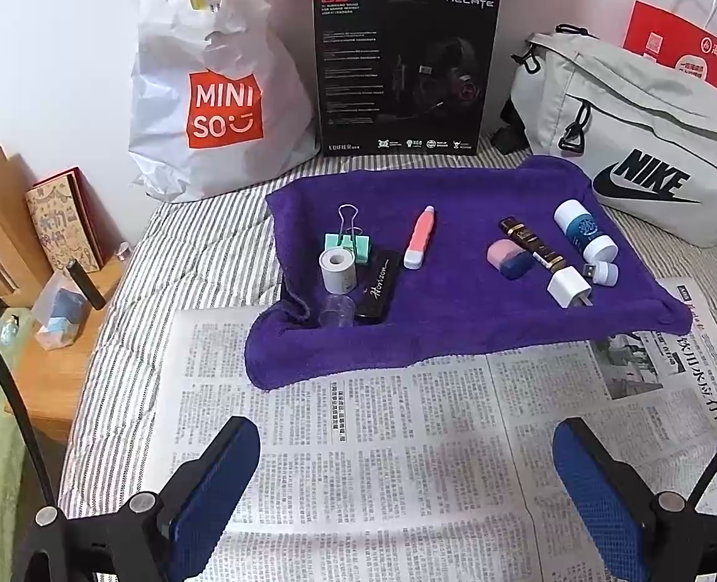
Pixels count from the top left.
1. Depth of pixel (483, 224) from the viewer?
387 mm, roughly.
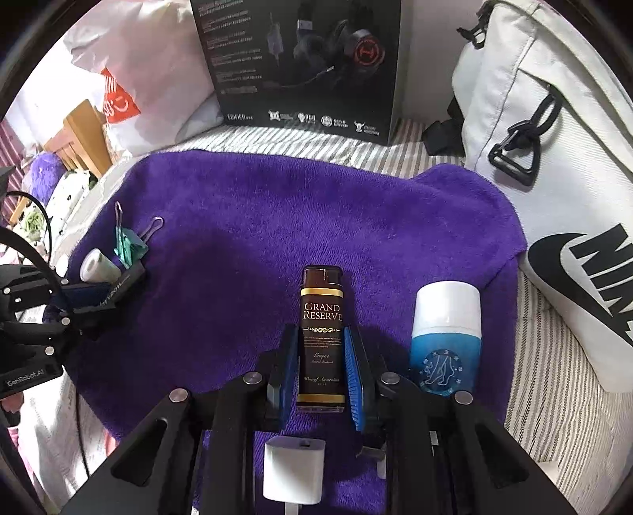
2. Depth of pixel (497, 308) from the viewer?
105 mm, roughly.
